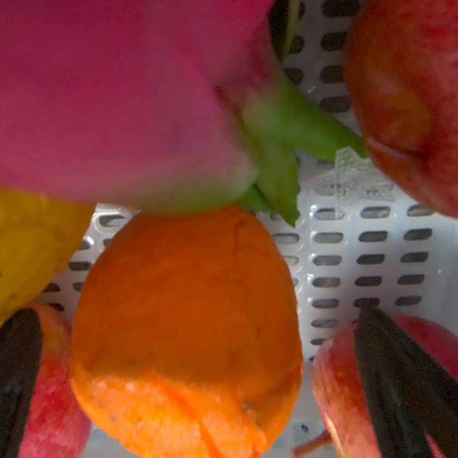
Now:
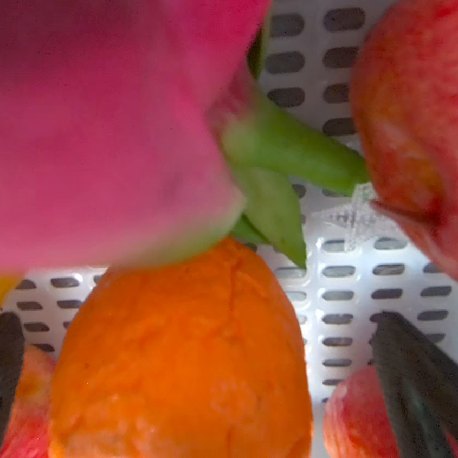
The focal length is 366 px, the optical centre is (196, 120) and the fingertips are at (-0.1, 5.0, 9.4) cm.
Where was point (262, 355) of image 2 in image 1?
[261, 296]
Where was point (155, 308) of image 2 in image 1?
[168, 254]
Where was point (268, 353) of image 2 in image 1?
[266, 295]
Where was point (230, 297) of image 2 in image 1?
[233, 248]
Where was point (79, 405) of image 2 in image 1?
[101, 335]
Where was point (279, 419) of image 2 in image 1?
[275, 349]
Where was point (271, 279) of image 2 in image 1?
[269, 240]
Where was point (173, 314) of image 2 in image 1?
[184, 259]
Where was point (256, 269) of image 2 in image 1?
[256, 229]
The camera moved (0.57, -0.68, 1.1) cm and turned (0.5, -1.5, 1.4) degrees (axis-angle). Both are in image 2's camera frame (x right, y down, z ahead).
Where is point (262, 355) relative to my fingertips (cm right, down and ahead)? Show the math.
Same point in image 1: (261, 296)
Lens distortion: small
Corrected for the turn = (261, 296) rotated by (-0.5, 1.5, -1.4) degrees = (276, 299)
Disparity in y = 299 - 355 = -56 px
Pixels from centre = 299 - 120 = 179 px
Depth = (focal length * move down - pixels from centre * move ahead) / disparity = (366 * (-0.68) - 179 * 1.1) / (-56) = (-248.88 - 196.9) / (-56) = -445.78 / (-56) = 8.0 cm
Right of the camera ≈ 1.4 cm
Down from the camera ≈ 4.8 cm
From the fingertips = (right, down, depth) - fingertips = (1.4, 4.8, 8.0) - (-0.1, 5.0, 9.4) = (1.5, -0.2, -1.4) cm
Is that point where the fingertips would close? yes
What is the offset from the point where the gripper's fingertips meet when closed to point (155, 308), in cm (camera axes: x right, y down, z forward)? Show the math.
Same point in image 1: (168, 254)
Lens distortion: small
Corrected for the turn = (168, 254) rotated by (-0.5, 1.5, -1.4) degrees = (181, 258)
Disparity in y = 258 - 308 = -50 px
Pixels from centre = 258 - 120 = 138 px
Depth = (focal length * move down - pixels from centre * move ahead) / disparity = (366 * (-0.68) - 138 * 1.1) / (-50) = (-248.88 - 151.8) / (-50) = -400.68 / (-50) = 8.0 cm
Right of the camera ≈ -0.9 cm
Down from the camera ≈ 3.9 cm
From the fingertips = (right, down, depth) - fingertips = (-0.9, 3.9, 8.0) - (-0.1, 5.0, 9.4) = (-0.8, -1.1, -1.4) cm
Is that point where the fingertips would close? maybe
